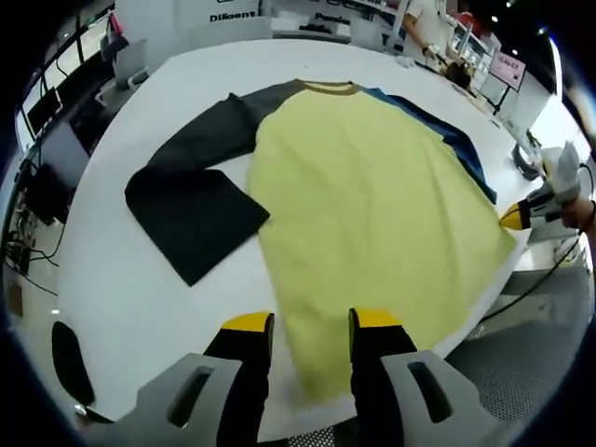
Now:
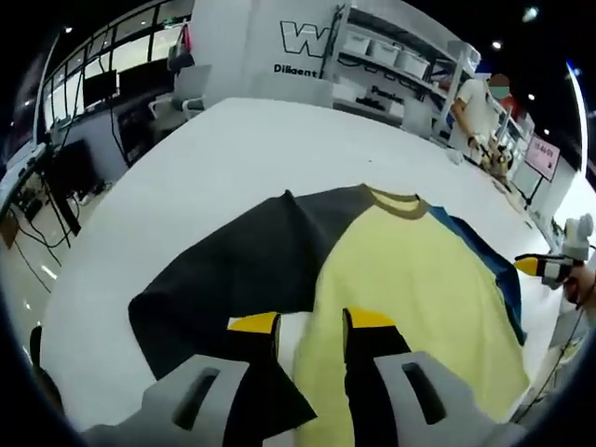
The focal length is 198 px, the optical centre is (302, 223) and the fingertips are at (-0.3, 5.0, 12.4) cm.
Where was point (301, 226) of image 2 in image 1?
[243, 110]
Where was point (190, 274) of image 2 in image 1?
[164, 155]
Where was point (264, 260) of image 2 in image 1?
[217, 133]
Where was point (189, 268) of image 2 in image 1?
[163, 153]
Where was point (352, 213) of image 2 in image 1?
[285, 96]
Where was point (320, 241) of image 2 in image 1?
[258, 114]
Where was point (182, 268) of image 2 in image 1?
[158, 155]
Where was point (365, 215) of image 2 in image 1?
[297, 95]
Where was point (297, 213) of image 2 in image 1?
[240, 104]
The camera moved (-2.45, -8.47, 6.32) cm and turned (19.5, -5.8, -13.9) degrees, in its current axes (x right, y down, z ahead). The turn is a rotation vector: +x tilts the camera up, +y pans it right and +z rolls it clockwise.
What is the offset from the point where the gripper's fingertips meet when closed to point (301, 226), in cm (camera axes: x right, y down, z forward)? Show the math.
Match in image 1: (243, 110)
Lens distortion: too large to triangulate
Estimated depth ~ 21.2 cm
Right of the camera = (x - centre x) * depth / focal length = (301 - 302) * 21.2 / 198 = -0.1 cm
Down from the camera = (y - centre y) * depth / focal length = (226 - 223) * 21.2 / 198 = 0.3 cm
Offset = (right, down, depth) - fingertips = (-0.1, 0.3, 21.2) - (-0.3, 5.0, 12.4) = (0.2, -4.7, 8.8) cm
Between the fingers? no
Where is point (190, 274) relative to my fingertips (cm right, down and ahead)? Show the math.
Match in image 1: (164, 155)
Lens distortion: too large to triangulate
Estimated depth ~ 14.3 cm
Right of the camera ~ -9.4 cm
Down from the camera ~ 4.3 cm
Offset = (right, down, depth) - fingertips = (-9.4, 4.3, 14.3) - (-0.3, 5.0, 12.4) = (-9.1, -0.7, 1.9) cm
Between the fingers? no
